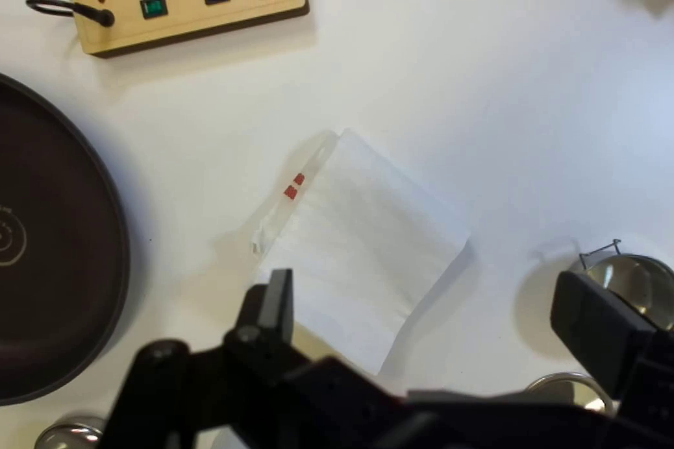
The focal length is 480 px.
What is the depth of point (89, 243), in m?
0.468
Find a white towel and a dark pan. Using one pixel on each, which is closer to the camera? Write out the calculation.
White towel: pixel (370, 240), depth: about 43.1 cm
Dark pan: pixel (12, 311), depth: about 48.7 cm
Comparison: 43.1 < 48.7
Closer: white towel
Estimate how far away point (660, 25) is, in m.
0.409
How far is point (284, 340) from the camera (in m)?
0.116
